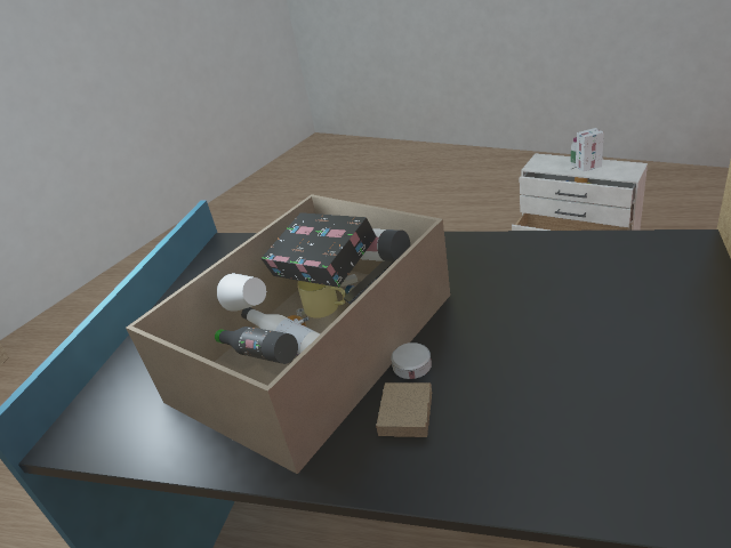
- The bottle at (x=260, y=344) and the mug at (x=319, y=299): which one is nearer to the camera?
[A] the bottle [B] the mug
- A
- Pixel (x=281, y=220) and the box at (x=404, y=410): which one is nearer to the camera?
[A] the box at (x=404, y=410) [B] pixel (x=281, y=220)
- A
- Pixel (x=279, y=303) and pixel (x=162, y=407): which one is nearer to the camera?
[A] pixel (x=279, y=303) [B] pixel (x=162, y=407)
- B
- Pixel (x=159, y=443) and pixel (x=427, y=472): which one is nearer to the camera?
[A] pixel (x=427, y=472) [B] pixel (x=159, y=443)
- A
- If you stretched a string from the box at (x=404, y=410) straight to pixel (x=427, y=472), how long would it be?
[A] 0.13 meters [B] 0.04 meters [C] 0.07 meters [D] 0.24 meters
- A
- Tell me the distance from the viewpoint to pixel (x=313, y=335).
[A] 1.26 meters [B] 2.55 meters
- A
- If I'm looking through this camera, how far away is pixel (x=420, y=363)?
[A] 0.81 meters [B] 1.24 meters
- B
